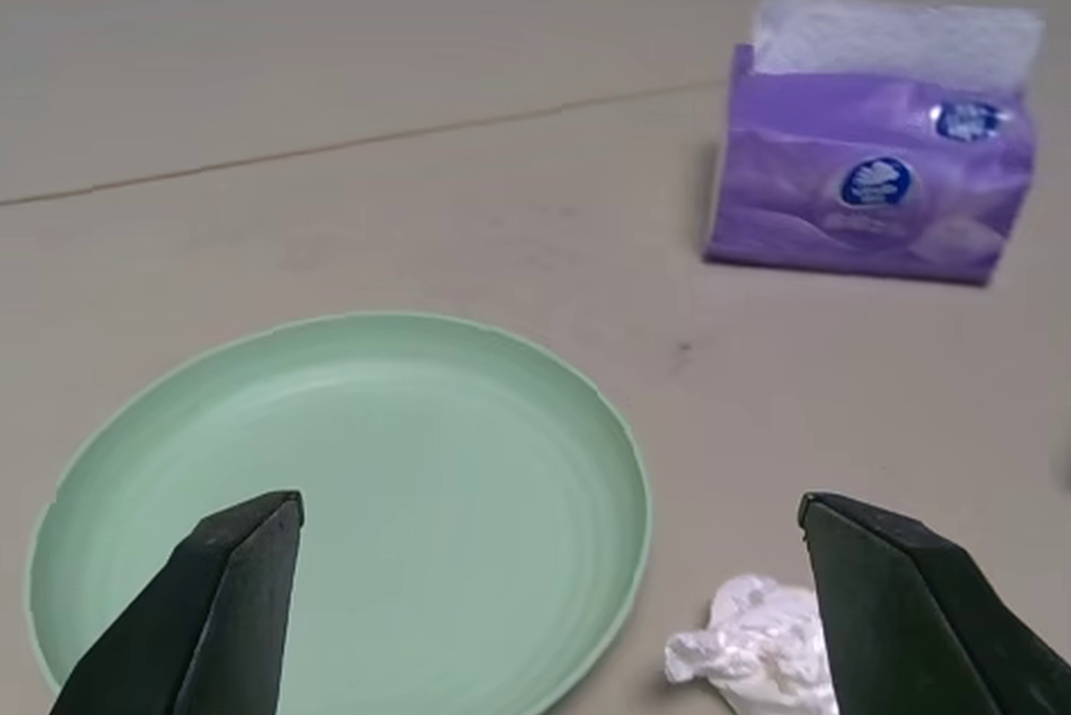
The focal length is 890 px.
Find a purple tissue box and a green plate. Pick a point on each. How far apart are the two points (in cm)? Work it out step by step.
Purple tissue box: pixel (866, 174), depth ≈ 34.7 cm
Green plate: pixel (467, 472), depth ≈ 30.6 cm
Difference in the image plane ≈ 19.5 cm
Depth difference = 34.7 - 30.6 = 4.1 cm
Distance = √(difference in the image plane² + depth difference²) = √(19.5² + 4.1²) = 19.9 cm
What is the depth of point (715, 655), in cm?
24.3
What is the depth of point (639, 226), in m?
0.421
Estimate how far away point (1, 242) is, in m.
0.450
